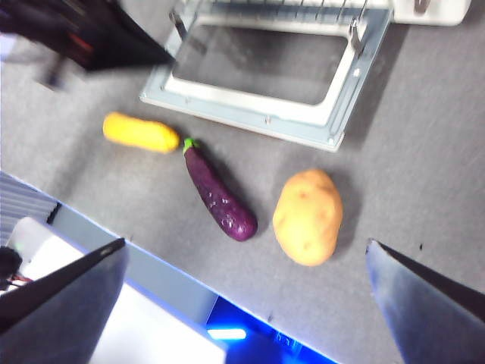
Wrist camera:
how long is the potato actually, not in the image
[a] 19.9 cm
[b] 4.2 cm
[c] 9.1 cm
c
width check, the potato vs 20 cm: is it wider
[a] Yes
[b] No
b
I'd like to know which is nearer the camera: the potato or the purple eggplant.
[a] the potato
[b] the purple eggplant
a
